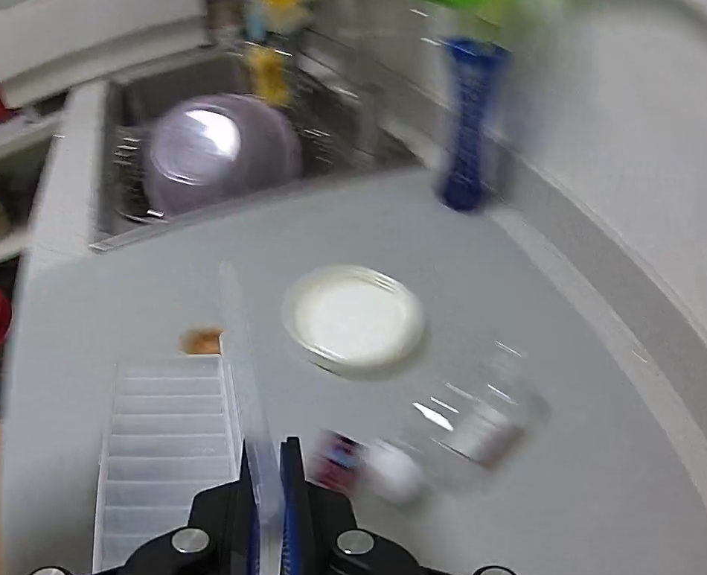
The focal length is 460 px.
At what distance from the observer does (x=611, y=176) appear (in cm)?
34.6

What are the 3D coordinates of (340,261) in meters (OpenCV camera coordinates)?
(-0.011, -0.023, 0.414)

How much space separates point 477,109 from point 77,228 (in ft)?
1.489

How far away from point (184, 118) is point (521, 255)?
41.2 centimetres

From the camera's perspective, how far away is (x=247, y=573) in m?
0.067

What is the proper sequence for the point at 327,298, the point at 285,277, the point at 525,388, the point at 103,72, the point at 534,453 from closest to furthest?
the point at 534,453, the point at 525,388, the point at 327,298, the point at 285,277, the point at 103,72

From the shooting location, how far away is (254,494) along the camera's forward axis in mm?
94

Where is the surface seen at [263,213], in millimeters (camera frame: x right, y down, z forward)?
(-92, -78, 467)

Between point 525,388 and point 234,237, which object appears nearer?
point 525,388

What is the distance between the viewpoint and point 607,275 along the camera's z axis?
37.0cm

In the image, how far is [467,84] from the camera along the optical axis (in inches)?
15.08

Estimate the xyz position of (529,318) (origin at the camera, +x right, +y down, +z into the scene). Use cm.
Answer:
(15.1, 2.2, 37.0)

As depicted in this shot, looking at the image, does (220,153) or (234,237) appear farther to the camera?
(220,153)

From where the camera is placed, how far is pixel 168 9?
0.878m

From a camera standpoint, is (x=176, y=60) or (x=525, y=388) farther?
(x=176, y=60)

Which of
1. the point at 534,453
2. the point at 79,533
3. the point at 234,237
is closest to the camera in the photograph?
the point at 79,533

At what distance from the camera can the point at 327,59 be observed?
0.816 meters

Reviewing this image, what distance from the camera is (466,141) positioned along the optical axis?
1.391 ft

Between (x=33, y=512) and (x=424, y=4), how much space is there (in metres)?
0.665

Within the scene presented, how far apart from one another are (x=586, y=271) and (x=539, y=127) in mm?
144

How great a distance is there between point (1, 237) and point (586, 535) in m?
1.595

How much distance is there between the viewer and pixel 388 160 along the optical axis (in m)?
0.547

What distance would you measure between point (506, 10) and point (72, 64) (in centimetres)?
99.1
